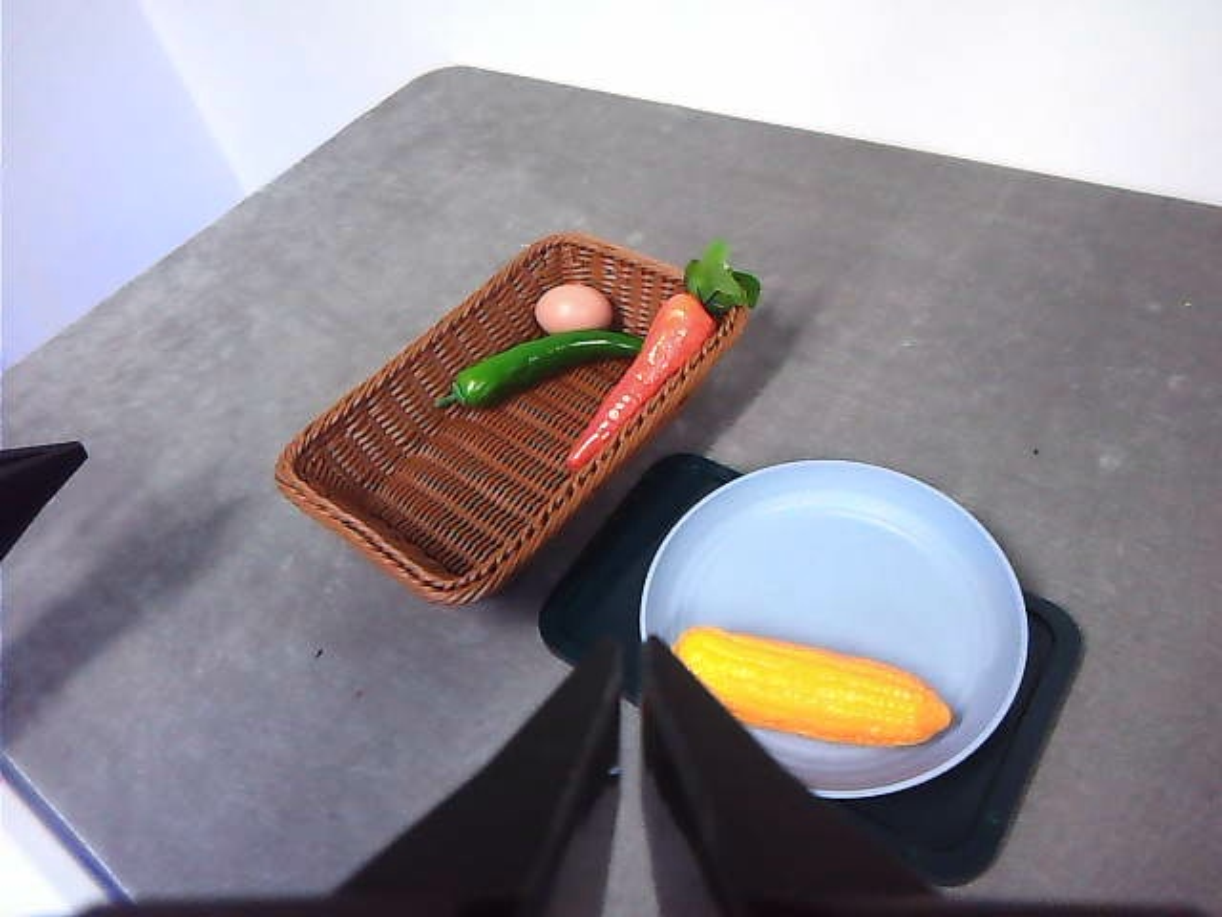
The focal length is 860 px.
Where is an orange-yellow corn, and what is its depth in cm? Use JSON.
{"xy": [812, 690], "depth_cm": 41.6}
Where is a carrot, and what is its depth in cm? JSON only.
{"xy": [638, 373], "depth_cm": 56.2}
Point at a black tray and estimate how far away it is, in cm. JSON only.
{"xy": [955, 831], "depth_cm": 40.4}
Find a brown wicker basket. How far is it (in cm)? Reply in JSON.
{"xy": [380, 488], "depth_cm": 59.3}
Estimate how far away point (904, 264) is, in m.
0.68
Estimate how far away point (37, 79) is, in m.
0.98
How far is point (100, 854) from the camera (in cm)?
46.6
